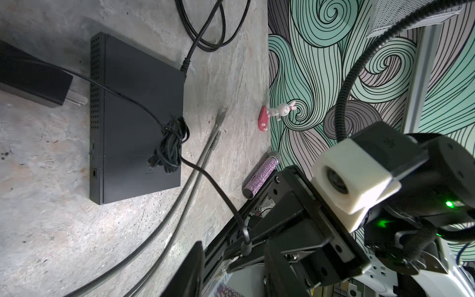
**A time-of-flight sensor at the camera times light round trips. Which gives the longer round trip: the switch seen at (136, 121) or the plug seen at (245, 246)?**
the switch

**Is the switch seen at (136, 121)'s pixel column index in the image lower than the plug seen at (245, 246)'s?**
yes

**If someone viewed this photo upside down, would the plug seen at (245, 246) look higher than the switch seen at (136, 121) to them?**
yes

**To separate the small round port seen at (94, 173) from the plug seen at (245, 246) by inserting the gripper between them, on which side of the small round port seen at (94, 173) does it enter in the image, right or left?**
right

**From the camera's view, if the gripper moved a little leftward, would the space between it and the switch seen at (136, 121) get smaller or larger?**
smaller

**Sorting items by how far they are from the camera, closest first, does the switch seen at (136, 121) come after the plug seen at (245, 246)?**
yes

